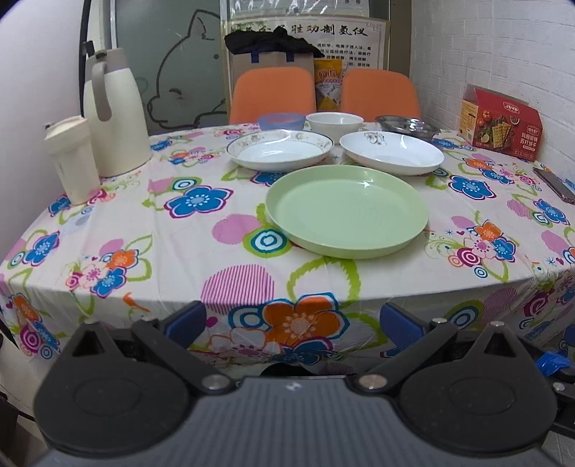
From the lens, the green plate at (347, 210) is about 29.8 centimetres away.
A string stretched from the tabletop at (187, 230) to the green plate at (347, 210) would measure 17.9 centimetres.
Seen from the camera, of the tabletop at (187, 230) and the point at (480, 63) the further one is the point at (480, 63).
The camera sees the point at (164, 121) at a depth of 148.2 centimetres.
